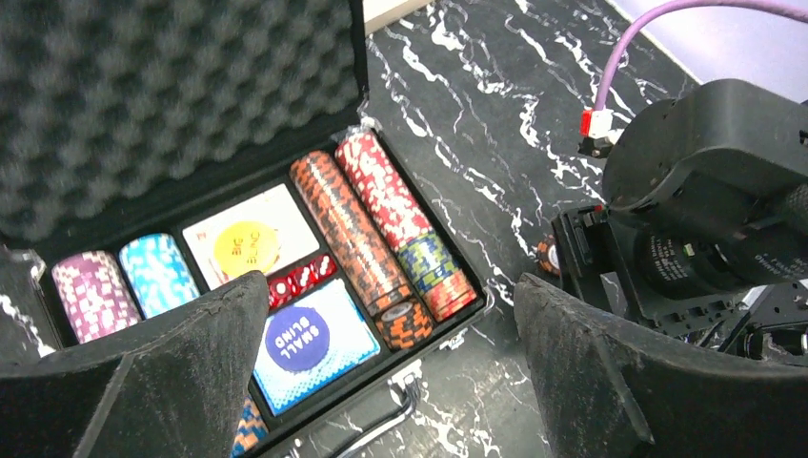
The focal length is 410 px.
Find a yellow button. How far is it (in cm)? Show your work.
Position in the image: (245, 248)
Endpoints: (214, 252), (278, 244)
Apparent span = √((278 - 214)² + (252 - 244)²) = 64 px
True span ≈ 4.9 cm
Distance = focal length × true span / apparent span = 410 × 4.9 / 64 = 31.4 cm
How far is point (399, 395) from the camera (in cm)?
33.8
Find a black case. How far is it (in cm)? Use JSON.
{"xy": [194, 180], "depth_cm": 33.1}
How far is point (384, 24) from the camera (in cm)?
46.5
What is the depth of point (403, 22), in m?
0.473
